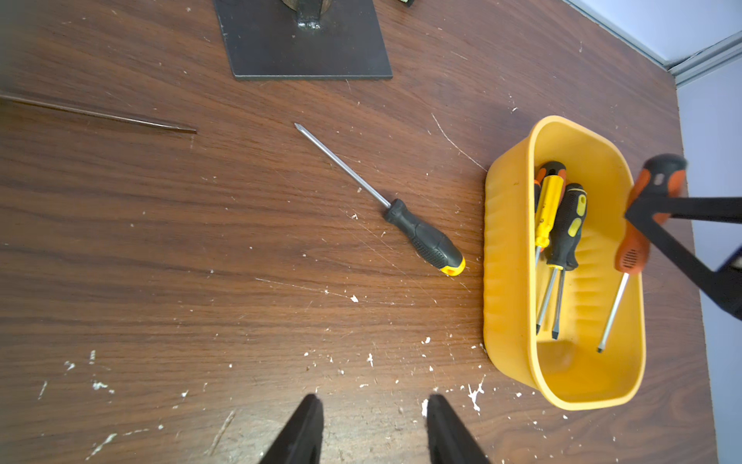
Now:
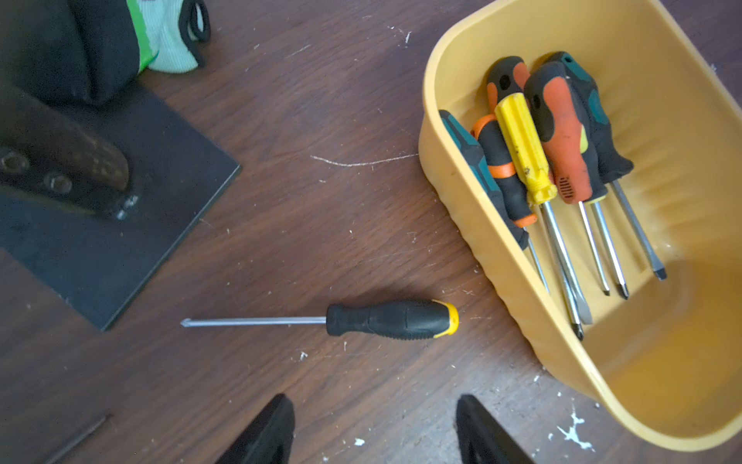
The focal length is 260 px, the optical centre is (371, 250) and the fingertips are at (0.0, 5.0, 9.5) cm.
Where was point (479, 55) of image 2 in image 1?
[550, 148]
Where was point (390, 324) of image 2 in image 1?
[427, 238]
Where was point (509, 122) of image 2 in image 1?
[549, 189]
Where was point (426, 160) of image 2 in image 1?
[494, 174]
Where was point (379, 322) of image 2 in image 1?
[422, 231]
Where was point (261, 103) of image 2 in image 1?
[423, 58]
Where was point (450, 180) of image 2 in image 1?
[509, 188]
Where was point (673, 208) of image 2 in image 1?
[586, 309]
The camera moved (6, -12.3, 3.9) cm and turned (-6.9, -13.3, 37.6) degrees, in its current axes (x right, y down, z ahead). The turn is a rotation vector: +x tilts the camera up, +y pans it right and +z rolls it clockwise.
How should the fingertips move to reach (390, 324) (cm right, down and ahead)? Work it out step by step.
Match in image 1: (427, 238)
Lens distortion: small
Corrected for the turn = (427, 238) rotated by (6.9, 13.3, -37.6) degrees = (460, 151)
Parallax in y = 151 - 324 = -173 px
Pixels from centre = 151 - 250 = -99 px
Depth = (focal length × move down - pixels from centre × move ahead) / parallax = (260 × (-12.3) - (-99) × 3.9) / (-173) = (-3198 - (-386.1)) / (-173) = -2811.9 / (-173) = 16.3 cm
Right of the camera ≈ 1.2 cm
Down from the camera ≈ 4.3 cm
Offset = (right, down, depth) - fingertips = (1.2, 4.3, 16.3) - (0.0, 5.0, 9.5) = (1.2, -0.7, 6.8) cm
If I closed now, would that point be between the fingertips? no
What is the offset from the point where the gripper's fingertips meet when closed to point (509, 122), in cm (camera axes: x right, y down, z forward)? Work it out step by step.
Match in image 1: (549, 189)
Lens distortion: small
Corrected for the turn = (549, 189) rotated by (6.9, 13.3, -37.6) degrees = (555, -5)
Parallax in y = -5 - 122 = -127 px
Pixels from centre = -5 - 250 = -255 px
Depth = (focal length × move down - pixels from centre × move ahead) / parallax = (260 × (-12.3) - (-255) × 3.9) / (-127) = (-3198 - (-994.5)) / (-127) = -2203.5 / (-127) = 17.4 cm
Right of the camera ≈ 9.3 cm
Down from the camera ≈ -8.0 cm
Offset = (right, down, depth) - fingertips = (9.3, -8.0, 17.4) - (0.0, 5.0, 9.5) = (9.3, -13.0, 7.9) cm
If I closed now, would that point be between the fingertips? no
